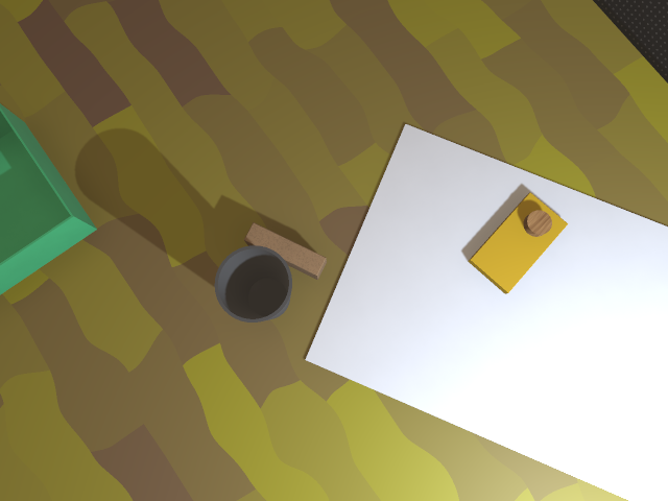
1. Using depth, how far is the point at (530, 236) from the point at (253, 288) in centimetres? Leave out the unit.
31
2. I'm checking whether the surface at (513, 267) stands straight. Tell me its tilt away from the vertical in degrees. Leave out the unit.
90
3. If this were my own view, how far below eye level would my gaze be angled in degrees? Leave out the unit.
79
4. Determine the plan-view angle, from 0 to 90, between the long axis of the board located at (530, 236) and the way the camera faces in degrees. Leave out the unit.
41
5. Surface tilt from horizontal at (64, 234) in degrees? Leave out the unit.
90
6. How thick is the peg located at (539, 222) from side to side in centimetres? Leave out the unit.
3
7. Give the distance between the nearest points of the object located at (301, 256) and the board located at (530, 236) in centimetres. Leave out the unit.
16
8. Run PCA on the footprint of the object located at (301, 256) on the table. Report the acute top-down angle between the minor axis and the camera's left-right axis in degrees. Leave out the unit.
66
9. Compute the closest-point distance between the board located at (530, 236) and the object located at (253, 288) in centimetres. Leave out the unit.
20
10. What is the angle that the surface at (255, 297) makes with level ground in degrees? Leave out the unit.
1
